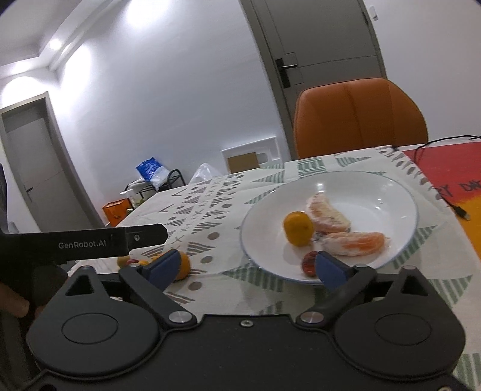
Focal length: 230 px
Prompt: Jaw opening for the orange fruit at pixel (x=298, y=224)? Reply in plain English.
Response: The orange fruit at pixel (x=298, y=224) is approximately 3.2 cm in width.

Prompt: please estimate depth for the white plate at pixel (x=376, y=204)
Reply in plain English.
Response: The distance between the lens and the white plate at pixel (x=376, y=204) is 25.0 cm.

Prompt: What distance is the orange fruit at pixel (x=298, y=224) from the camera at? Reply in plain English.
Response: The orange fruit at pixel (x=298, y=224) appears at a camera distance of 23.8 cm.

